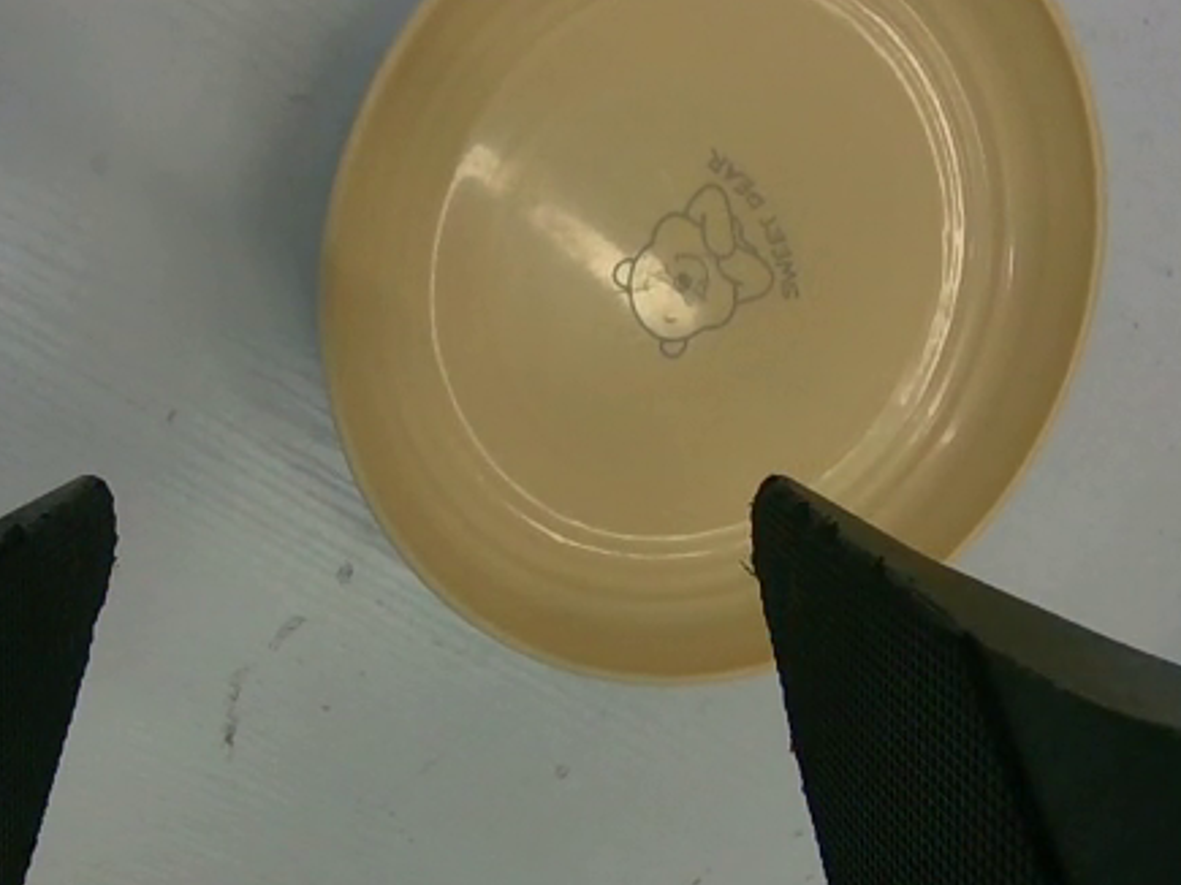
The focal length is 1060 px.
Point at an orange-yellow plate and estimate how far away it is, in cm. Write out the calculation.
Location: (718, 188)
Opposite edges: (349, 458), (1065, 30)
Span in pixels = sqrt((1065 - 349)^2 + (458 - 30)^2) = 834 px
Physical span: about 19.2 cm
Depth = focal length * physical span / span in pixels = 1060 * 19.2 / 834 = 24.4 cm
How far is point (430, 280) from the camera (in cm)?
24.1
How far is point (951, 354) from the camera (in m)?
0.284
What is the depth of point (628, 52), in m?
0.242
